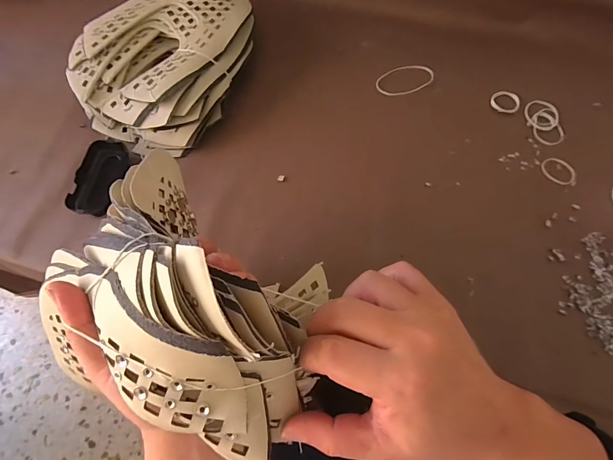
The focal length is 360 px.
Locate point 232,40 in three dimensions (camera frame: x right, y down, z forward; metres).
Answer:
(-0.108, -0.276, 0.529)

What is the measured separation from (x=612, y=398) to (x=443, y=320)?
32.7 cm

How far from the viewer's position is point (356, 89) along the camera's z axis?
0.579m

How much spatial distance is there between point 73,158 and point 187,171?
17.6cm

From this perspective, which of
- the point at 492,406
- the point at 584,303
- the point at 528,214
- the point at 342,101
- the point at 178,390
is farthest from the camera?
the point at 342,101

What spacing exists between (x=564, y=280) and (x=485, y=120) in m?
0.246

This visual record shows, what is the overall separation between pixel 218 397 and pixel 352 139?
413 mm

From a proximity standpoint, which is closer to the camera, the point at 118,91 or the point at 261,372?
the point at 261,372

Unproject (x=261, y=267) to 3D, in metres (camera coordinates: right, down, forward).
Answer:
(-0.057, 0.047, 0.455)

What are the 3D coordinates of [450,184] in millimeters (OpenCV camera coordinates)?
(199, -63, 504)

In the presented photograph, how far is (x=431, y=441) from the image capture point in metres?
0.198

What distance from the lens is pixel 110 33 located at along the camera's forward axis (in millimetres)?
530

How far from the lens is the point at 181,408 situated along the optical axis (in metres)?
0.197

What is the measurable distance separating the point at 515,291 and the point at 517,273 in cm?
2.2

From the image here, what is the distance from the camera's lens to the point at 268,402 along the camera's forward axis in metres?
0.215

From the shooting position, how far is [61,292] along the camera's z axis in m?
0.218

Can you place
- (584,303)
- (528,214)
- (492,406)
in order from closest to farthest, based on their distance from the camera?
(492,406)
(584,303)
(528,214)

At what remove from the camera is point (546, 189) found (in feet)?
1.634

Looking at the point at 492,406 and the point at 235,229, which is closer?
the point at 492,406

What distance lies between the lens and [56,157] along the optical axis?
1.706 feet

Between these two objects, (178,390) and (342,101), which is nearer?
(178,390)

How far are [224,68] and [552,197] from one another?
1.600 feet

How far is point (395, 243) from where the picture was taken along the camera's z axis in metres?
0.483
